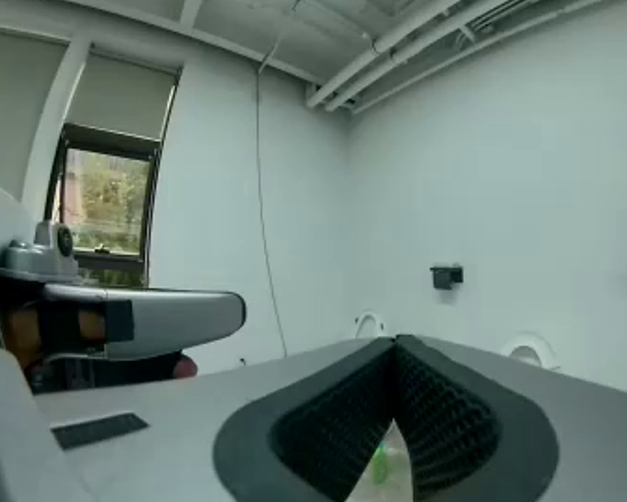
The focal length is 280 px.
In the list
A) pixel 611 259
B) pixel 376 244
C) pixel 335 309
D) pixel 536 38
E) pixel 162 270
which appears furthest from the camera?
pixel 335 309

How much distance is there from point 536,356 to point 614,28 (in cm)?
167.4

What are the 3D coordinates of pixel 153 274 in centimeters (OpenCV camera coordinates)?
(-104.4, 16.9, 185.7)

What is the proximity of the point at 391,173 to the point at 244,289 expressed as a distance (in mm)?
1393

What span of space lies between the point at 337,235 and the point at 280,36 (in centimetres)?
169.4

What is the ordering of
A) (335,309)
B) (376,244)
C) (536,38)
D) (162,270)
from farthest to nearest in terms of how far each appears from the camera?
(335,309) > (376,244) > (162,270) > (536,38)

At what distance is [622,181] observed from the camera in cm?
73.8

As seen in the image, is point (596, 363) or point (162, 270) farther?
point (162, 270)

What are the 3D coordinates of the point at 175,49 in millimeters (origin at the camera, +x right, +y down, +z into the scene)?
(-1138, -1443, 1828)

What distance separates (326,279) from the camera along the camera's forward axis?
2443mm

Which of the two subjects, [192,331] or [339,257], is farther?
[339,257]

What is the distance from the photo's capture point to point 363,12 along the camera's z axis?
1547mm

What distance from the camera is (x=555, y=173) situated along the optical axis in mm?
1018

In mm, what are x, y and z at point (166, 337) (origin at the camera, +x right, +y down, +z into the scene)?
(-70, 41, 135)

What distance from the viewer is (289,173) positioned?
229.3 centimetres

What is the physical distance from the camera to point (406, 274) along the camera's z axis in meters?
1.934

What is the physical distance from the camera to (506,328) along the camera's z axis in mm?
1297

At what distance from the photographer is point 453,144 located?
1554 millimetres

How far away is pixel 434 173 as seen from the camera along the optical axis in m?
1.695

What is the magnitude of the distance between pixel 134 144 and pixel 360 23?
6.005ft

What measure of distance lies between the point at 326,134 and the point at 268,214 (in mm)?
910

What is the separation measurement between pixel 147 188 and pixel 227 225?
2.036ft

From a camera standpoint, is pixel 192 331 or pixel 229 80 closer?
pixel 192 331
